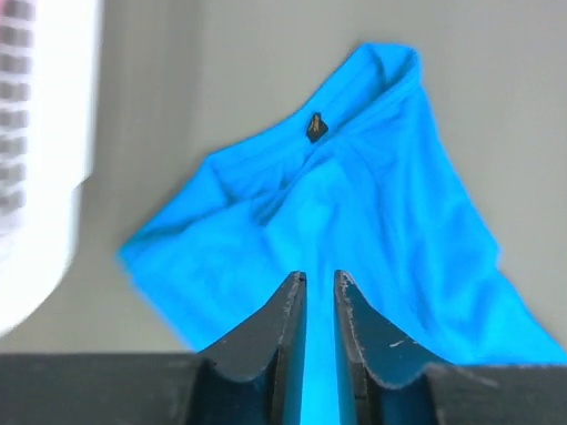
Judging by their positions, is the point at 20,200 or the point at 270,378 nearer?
the point at 270,378

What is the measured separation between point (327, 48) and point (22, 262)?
0.25 m

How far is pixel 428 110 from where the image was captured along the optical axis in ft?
1.12

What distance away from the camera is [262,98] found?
0.32 m

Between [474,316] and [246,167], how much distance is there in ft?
0.73

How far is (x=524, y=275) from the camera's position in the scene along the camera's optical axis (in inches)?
14.53

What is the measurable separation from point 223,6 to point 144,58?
6.8 centimetres

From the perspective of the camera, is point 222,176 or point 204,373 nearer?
point 204,373

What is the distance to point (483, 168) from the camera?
1.184 ft

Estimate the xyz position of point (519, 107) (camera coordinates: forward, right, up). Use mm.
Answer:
(371, 210, 94)

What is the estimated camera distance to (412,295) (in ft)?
1.09

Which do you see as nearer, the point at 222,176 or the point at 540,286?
the point at 222,176

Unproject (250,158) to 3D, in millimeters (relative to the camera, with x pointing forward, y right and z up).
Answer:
(311, -23, 38)

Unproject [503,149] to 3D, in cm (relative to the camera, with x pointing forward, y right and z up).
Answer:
(36.6, 19.2, 5.6)

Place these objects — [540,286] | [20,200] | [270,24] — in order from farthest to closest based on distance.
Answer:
[540,286] → [270,24] → [20,200]

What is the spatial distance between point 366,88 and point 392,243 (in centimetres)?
12.1

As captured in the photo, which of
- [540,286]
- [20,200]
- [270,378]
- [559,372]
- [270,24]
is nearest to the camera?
[559,372]

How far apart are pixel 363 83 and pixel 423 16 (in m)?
0.08

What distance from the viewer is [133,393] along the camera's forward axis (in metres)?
0.03

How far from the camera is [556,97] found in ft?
1.25

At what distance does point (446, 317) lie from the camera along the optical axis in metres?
0.34

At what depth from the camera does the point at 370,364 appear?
0.232 feet

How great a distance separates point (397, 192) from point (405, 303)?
0.284 feet
